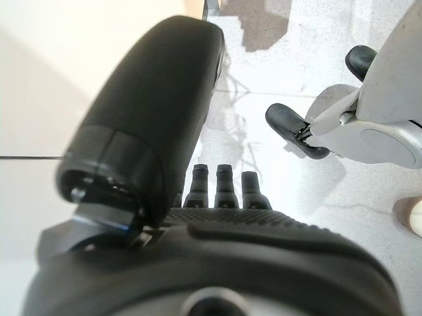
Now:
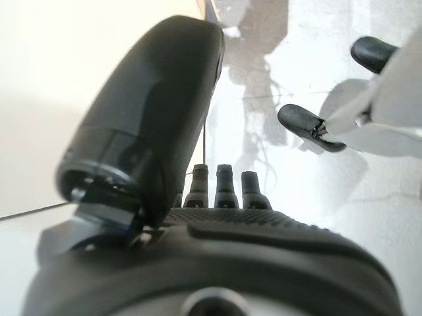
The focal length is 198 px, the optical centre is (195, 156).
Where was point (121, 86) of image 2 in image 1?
on the gripper
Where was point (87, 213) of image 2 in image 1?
on the gripper
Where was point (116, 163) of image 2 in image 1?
on the gripper
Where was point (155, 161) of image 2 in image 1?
on the gripper
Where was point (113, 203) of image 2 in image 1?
on the gripper
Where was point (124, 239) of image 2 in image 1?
on the gripper
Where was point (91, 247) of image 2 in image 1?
on the gripper
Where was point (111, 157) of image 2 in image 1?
on the gripper
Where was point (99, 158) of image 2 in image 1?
on the gripper
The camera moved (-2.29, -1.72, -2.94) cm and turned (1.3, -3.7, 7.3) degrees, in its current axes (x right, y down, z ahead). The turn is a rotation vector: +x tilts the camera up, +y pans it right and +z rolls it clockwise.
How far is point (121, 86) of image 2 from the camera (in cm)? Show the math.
Match in image 1: it moves with the camera, so can't triangulate
Estimated depth ≈ 5.7 cm
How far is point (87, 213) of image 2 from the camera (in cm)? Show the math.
Match in image 1: it moves with the camera, so can't triangulate
Estimated depth ≈ 5.4 cm
